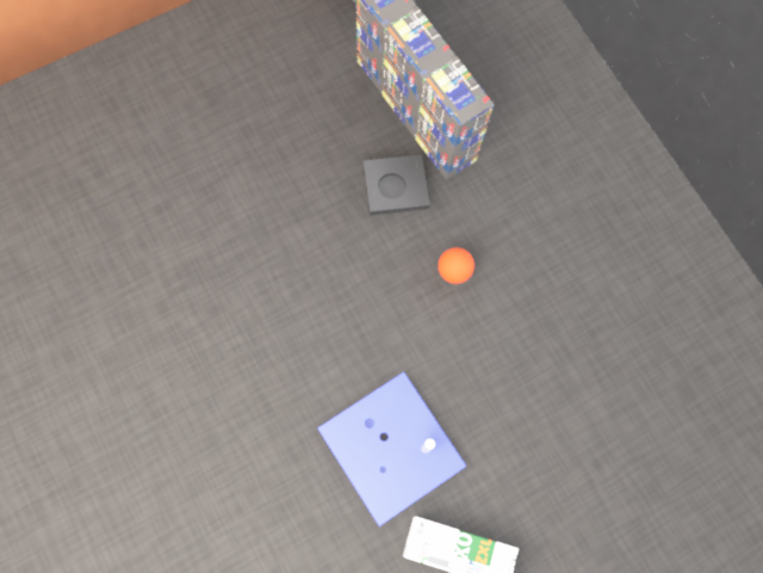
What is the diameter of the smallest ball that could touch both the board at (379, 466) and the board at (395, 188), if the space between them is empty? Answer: 18.8 cm
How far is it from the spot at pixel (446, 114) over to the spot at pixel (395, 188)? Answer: 13.7 cm
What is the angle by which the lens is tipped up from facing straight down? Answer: 16 deg
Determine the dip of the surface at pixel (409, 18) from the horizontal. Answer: 0 deg
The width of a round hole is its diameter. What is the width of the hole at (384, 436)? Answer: 1.0 cm
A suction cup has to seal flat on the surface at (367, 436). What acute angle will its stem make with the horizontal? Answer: 90 deg
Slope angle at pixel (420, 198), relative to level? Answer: 1 deg
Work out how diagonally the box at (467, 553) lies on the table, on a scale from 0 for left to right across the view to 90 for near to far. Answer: 17 deg
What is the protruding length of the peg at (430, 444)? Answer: 6.1 cm
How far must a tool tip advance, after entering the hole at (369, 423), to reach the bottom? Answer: 0.6 cm
